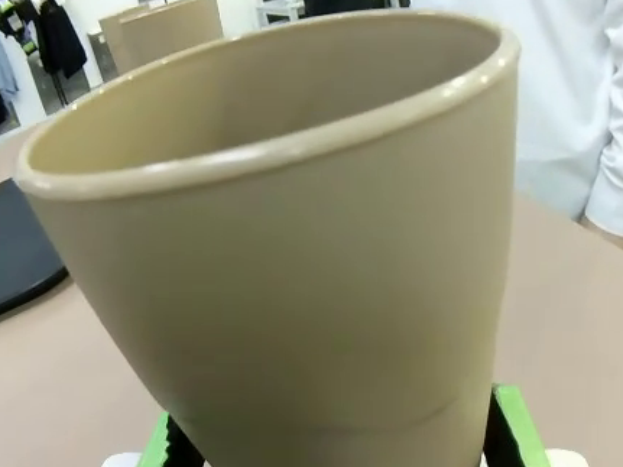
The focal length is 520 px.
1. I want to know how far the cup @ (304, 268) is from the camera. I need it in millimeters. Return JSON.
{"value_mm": 57}
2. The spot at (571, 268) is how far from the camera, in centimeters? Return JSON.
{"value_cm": 25.7}
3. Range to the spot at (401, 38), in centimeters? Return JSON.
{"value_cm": 10.1}
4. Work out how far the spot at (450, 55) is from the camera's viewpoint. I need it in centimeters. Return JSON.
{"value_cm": 9.2}
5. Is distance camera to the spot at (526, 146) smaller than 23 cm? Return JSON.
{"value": false}
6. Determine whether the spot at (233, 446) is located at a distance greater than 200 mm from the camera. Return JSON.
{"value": false}
